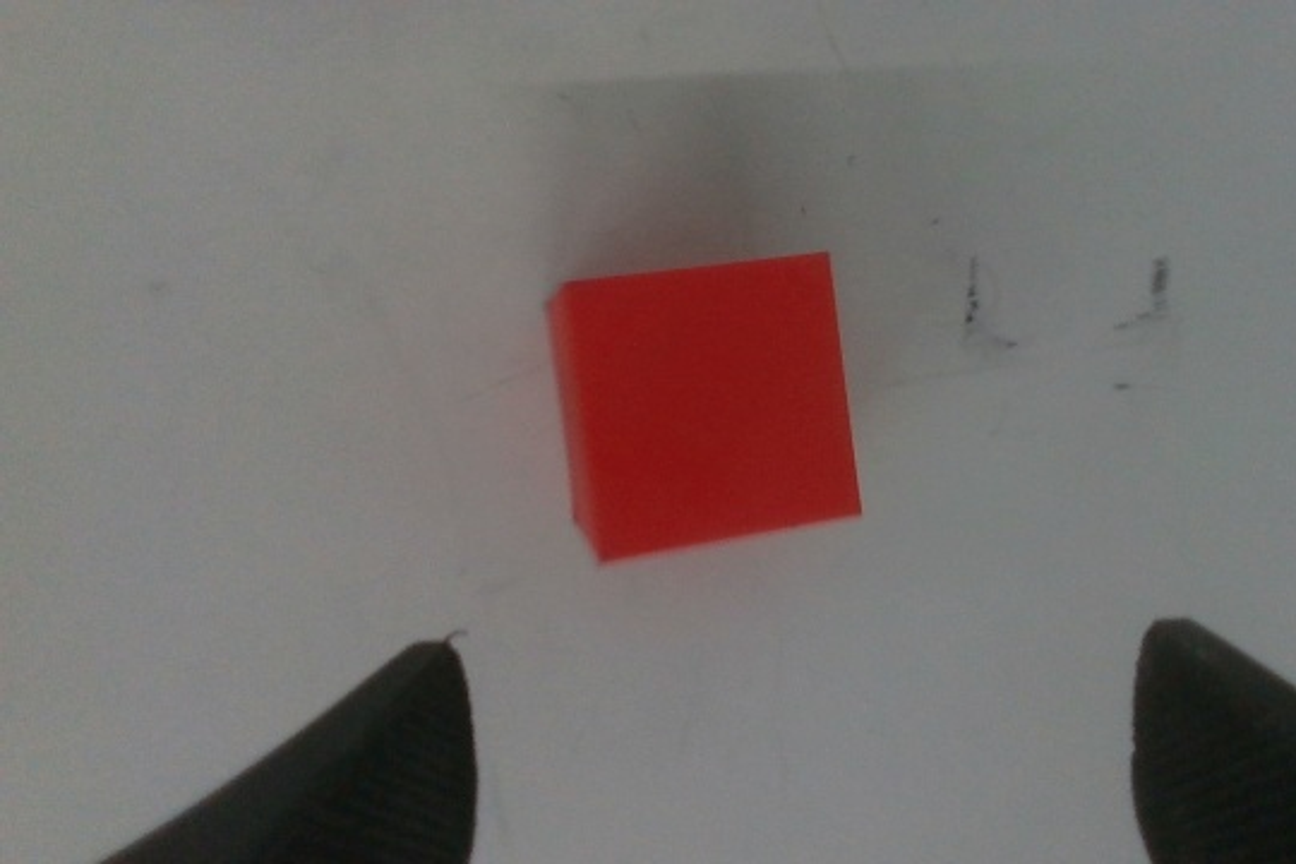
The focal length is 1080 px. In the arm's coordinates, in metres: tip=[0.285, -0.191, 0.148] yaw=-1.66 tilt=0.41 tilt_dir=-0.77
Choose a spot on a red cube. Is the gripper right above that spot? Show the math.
Red cube: pixel (697, 349)
Where the gripper would land: (644, 535)
Gap right in the picture ≈ 0.004 m
Gap up in the picture ≈ 0.040 m
Picture right, in the arm's axes = (cos(yaw), sin(yaw)) = (cos(-1.66), sin(-1.66)) = (-0.089, -0.996)
Picture up, in the arm's axes = (-sin(yaw), cos(yaw)) = (0.996, -0.089)
Move = gap right · picture right + gap up · picture up = 0.004 · (-0.089, -0.996) + 0.040 · (0.996, -0.089) = (0.039, -0.008) m
New position = tip + move = (0.285, -0.191) + (0.039, -0.008) = (0.324, -0.199) m
Length of the move = √(0.039² + (-0.008)²) = 0.040 m
Lined up (within 0.02 m)? 0.040 ≥ 0.02, so no
